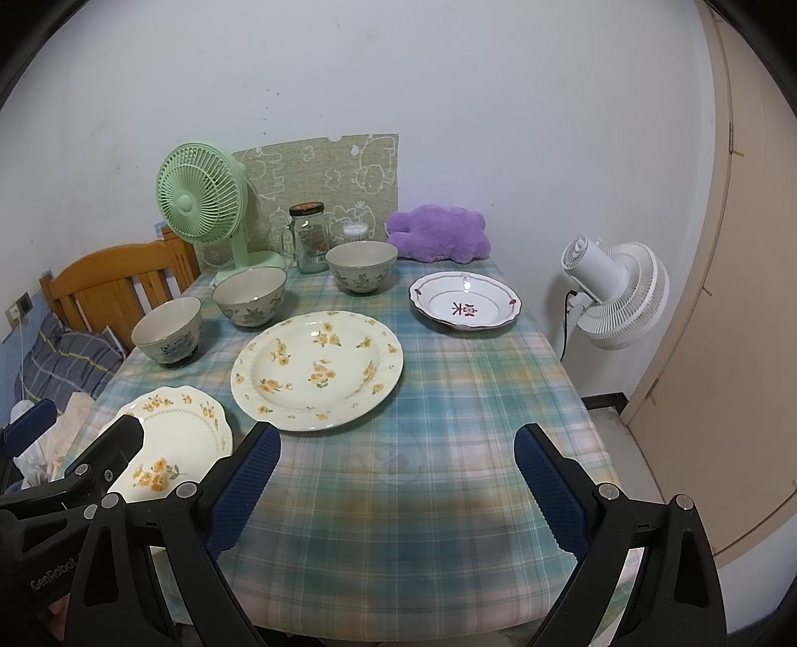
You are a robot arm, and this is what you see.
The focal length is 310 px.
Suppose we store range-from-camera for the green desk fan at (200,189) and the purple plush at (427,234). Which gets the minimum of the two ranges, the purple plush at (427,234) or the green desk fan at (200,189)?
The green desk fan.
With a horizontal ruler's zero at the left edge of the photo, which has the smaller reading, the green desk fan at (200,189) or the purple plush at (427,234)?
The green desk fan.
